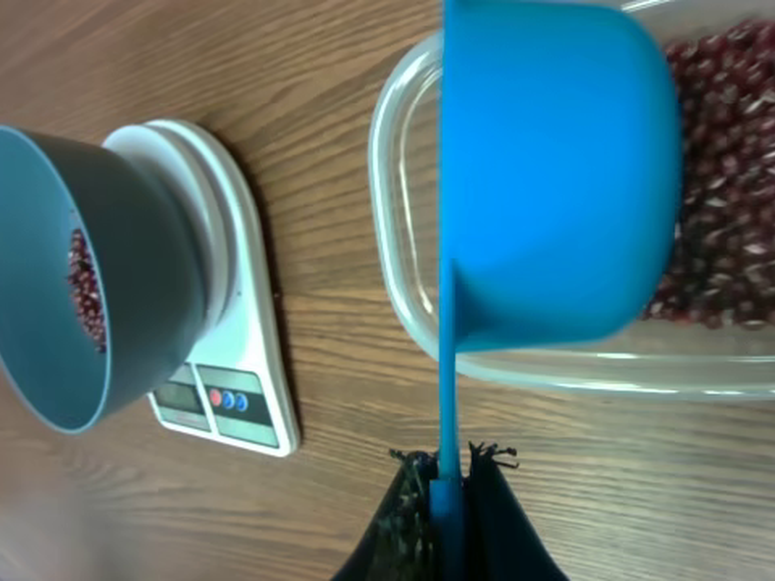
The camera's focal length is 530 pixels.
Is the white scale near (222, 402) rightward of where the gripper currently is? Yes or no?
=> no
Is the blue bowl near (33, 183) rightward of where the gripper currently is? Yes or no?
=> no
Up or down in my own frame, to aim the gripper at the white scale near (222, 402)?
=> down
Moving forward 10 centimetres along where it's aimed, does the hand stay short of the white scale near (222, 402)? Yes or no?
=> yes
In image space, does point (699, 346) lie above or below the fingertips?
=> above
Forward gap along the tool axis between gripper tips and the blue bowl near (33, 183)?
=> 9 inches
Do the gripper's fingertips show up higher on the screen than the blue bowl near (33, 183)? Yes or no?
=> no
